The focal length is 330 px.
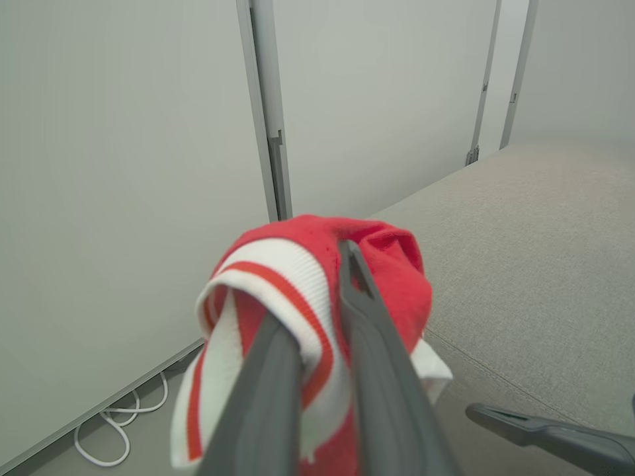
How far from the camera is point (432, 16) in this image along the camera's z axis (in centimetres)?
90.8

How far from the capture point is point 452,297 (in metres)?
0.437

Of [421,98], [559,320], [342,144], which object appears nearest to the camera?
[559,320]

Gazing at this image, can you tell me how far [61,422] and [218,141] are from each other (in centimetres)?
60.8

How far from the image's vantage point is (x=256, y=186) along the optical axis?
2.404 ft

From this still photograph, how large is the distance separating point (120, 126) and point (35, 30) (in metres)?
0.152

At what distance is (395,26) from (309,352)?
3.224 feet

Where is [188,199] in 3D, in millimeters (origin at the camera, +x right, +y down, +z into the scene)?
(-248, -74, 634)

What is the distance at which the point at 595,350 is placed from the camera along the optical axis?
0.343 m

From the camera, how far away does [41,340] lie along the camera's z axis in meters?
0.543

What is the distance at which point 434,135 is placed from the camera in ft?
3.819

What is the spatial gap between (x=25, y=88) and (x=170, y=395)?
2.097 feet

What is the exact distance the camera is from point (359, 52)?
2.561ft

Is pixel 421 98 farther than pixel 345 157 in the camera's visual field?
Yes

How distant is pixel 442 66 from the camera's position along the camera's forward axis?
3.404 ft

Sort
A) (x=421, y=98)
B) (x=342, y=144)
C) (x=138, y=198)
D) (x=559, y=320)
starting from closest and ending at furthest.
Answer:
(x=559, y=320), (x=138, y=198), (x=342, y=144), (x=421, y=98)

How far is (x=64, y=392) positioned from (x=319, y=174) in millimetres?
695

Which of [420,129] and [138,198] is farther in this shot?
[420,129]

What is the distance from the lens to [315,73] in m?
0.722

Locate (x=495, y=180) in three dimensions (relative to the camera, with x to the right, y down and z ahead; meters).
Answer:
(0.415, -0.134, 0.725)

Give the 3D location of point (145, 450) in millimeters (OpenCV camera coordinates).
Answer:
(-338, 418, 646)

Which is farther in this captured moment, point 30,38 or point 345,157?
point 345,157

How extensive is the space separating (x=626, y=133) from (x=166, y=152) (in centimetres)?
135.1
